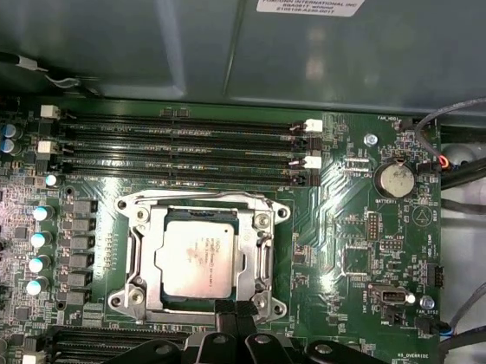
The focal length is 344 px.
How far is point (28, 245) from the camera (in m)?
0.199
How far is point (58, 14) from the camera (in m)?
0.120
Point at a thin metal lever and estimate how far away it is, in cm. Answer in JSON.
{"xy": [225, 193], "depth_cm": 20.0}
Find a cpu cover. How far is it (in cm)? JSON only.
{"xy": [140, 251], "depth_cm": 19.5}
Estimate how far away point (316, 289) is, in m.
0.200
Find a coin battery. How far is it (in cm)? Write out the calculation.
Pixel: (393, 179)
Edge pixels: (374, 180), (415, 180)
Span in the image = 415 - 374 = 41 px
Actual span ≈ 2.3 cm
Depth = focal length * actual span / span in the image = 344 * 2.3 / 41 = 19.3 cm
